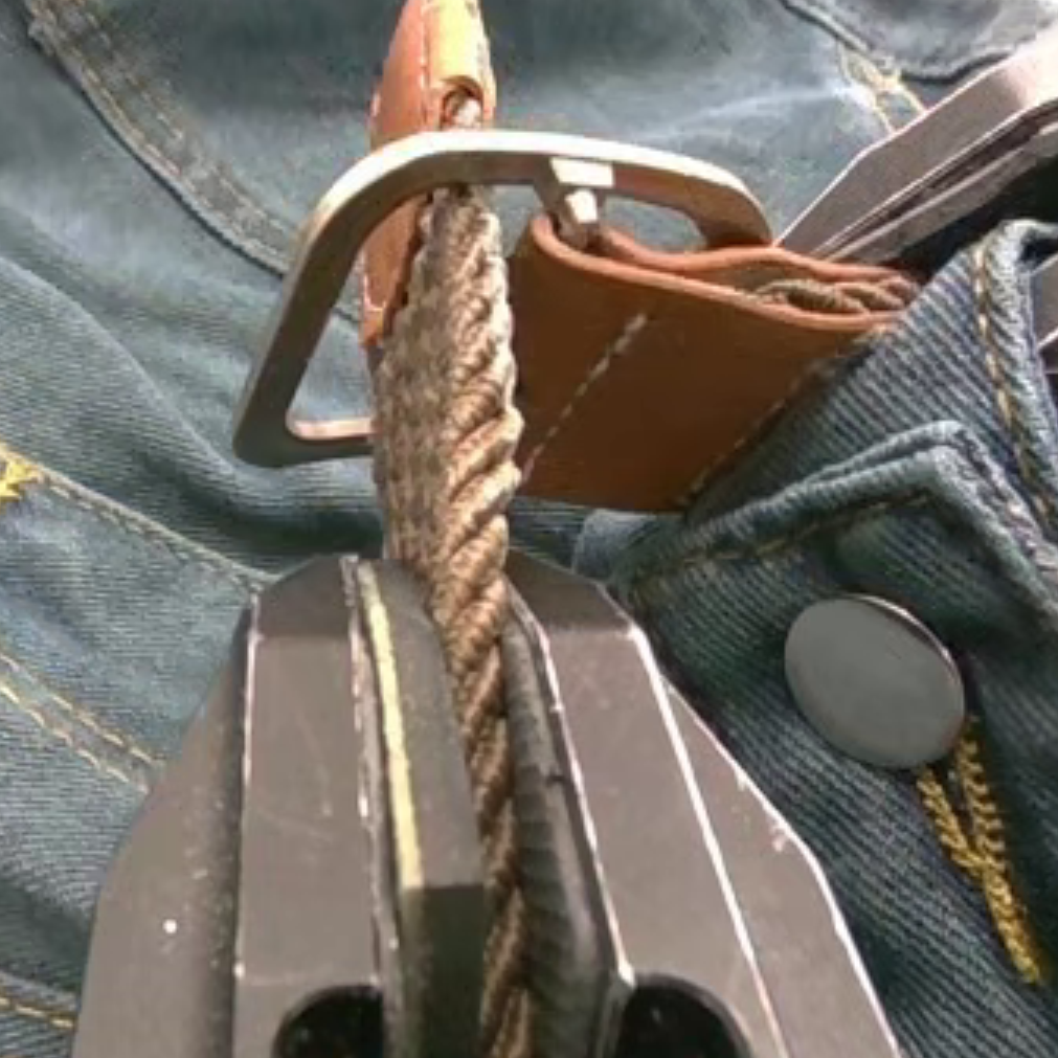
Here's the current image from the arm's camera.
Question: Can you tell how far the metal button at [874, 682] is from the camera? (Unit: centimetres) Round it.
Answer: About 10 centimetres

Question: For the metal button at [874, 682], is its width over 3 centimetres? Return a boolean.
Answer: False

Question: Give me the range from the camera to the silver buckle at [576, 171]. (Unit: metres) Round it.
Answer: About 0.10 metres

